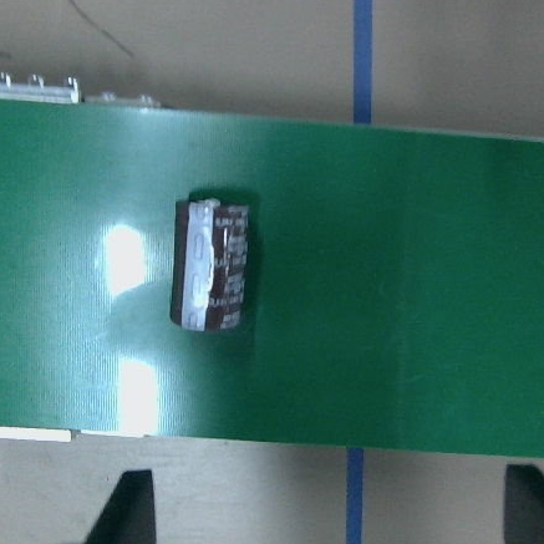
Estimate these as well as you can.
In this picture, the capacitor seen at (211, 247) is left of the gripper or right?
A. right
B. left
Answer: B
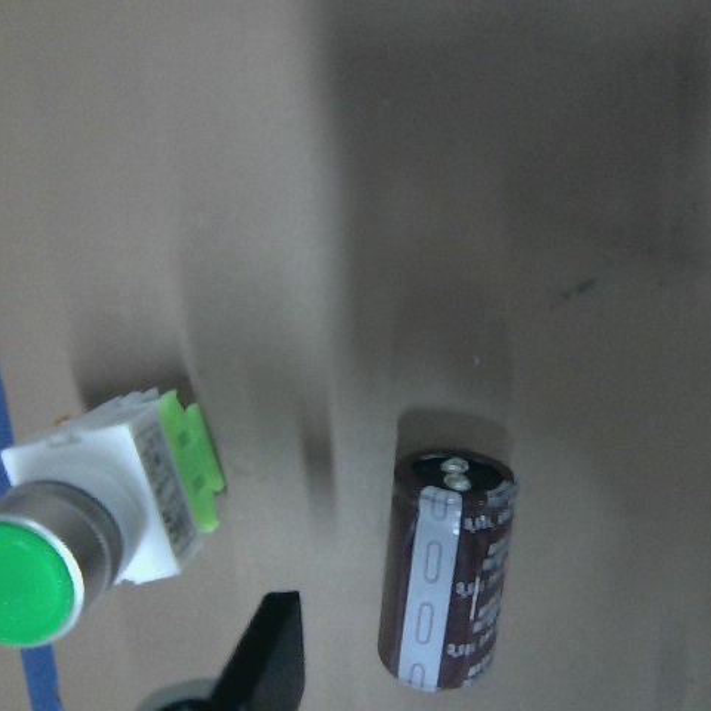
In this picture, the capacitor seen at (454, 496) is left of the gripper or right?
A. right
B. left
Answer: B
